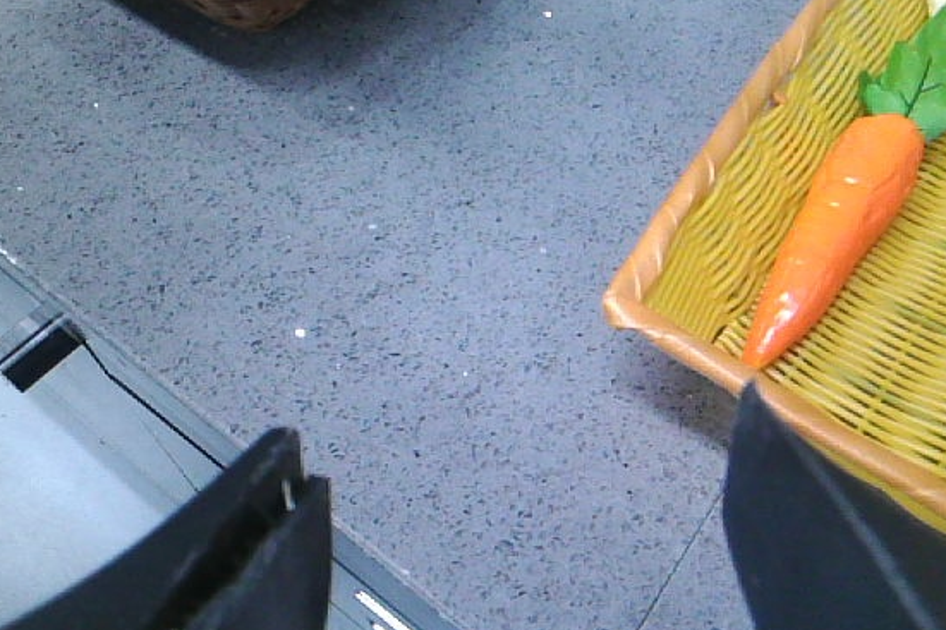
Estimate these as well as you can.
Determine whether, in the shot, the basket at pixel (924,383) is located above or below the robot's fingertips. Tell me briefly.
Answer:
The basket at pixel (924,383) appears above the robot's fingertips in the shot.
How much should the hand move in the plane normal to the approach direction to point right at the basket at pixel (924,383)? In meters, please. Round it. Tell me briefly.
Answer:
It's 0.16 m to the right and 0.10 m down.
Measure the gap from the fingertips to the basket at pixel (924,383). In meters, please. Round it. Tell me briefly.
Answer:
Around 0.28 m, I'd say.
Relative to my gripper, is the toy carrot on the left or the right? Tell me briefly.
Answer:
Right for the toy carrot.
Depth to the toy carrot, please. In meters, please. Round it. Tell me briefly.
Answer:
About 0.36 m.
